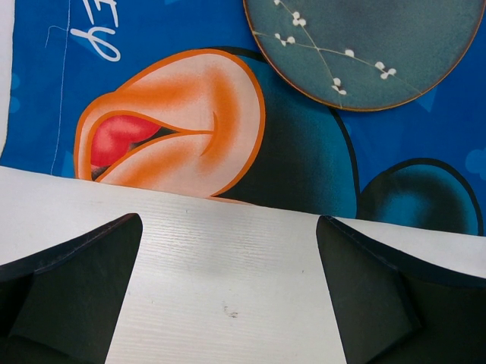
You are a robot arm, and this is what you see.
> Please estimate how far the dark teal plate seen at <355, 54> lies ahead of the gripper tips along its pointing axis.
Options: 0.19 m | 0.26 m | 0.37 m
0.19 m
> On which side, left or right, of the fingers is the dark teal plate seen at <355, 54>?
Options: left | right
right
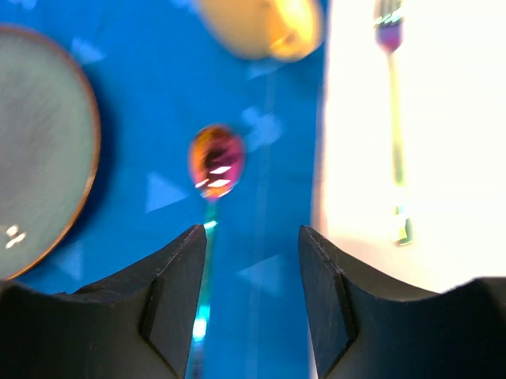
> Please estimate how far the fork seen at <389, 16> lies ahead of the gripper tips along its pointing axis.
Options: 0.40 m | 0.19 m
0.19 m
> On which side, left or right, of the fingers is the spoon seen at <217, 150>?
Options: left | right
left
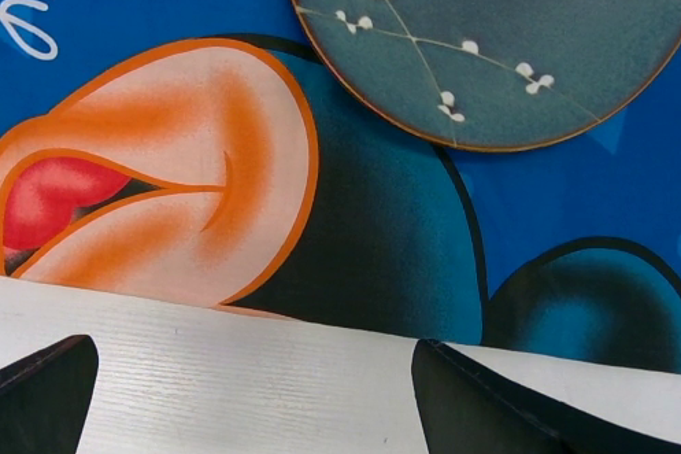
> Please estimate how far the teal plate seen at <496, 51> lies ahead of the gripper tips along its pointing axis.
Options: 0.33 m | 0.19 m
0.19 m
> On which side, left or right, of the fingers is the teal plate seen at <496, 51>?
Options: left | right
right
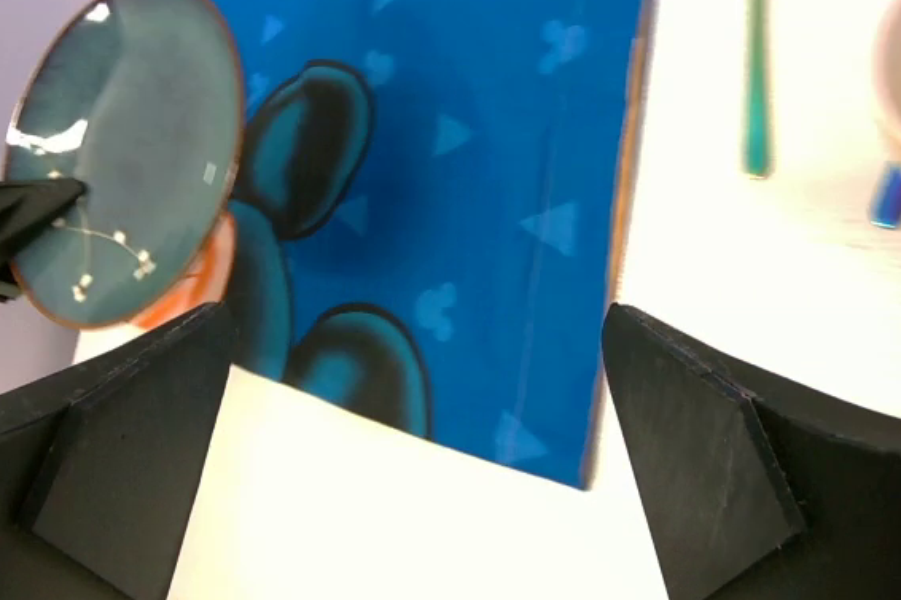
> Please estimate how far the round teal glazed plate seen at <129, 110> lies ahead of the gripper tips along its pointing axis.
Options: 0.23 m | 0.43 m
0.23 m
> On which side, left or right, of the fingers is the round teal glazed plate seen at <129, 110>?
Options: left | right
left
